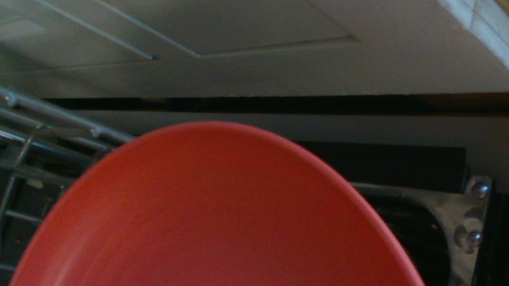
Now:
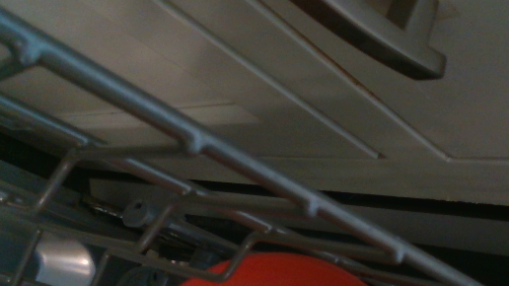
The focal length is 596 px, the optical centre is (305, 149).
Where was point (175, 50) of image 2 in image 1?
out of view
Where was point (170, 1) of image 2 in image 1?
out of view
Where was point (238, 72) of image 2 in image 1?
out of view
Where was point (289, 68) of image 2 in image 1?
out of view
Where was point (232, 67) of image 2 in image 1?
out of view
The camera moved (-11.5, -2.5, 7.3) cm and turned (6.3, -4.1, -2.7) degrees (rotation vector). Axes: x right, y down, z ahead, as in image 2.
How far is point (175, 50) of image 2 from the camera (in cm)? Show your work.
Match in image 1: out of view, so can't triangulate
Estimated depth ≈ 29.8 cm
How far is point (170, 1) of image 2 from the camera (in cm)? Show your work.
Match in image 1: out of view, so can't triangulate
Estimated depth ≈ 24.9 cm
